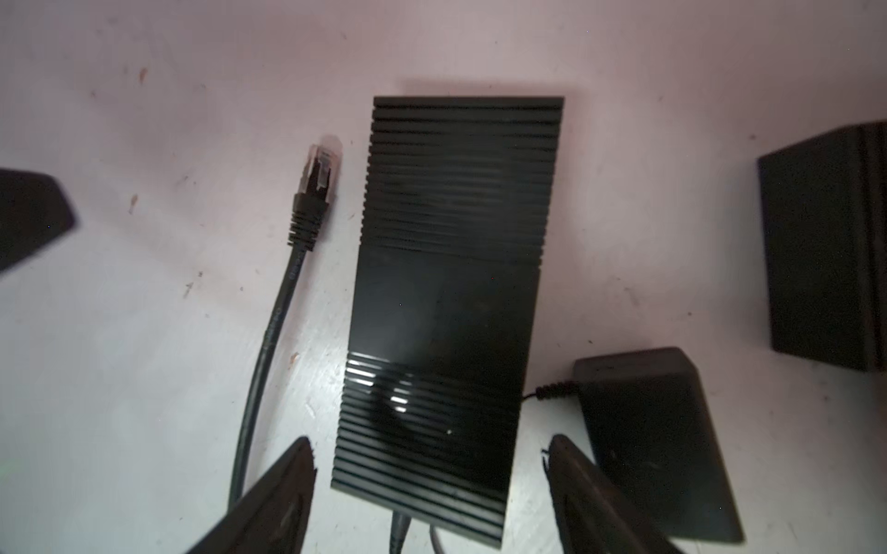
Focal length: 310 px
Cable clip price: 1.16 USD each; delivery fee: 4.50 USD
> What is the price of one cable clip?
1.16 USD
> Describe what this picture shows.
A ribbed black device lies on a pale, marked surface between a cable with a clear plug and a black box-shaped adapter, with other dark objects at the edges.
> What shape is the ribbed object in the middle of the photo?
It is a long, flat rectangle.
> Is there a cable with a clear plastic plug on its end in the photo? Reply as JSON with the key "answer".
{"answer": "yes"}
> How far are the tips of the gripper jaws from the ribbed black switch box at (452,307), in centimetres? Format: JSON
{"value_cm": 4.4}
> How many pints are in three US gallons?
24 pints
